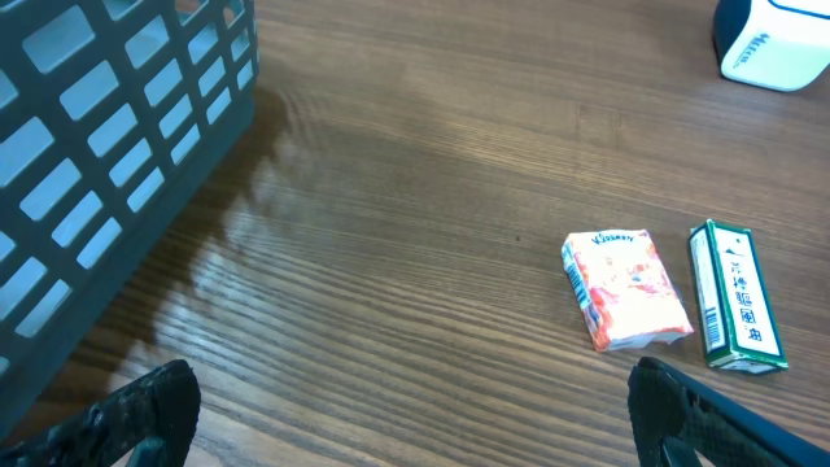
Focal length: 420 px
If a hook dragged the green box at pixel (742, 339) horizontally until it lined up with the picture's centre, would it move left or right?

Left

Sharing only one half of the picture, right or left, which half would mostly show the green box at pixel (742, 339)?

Right

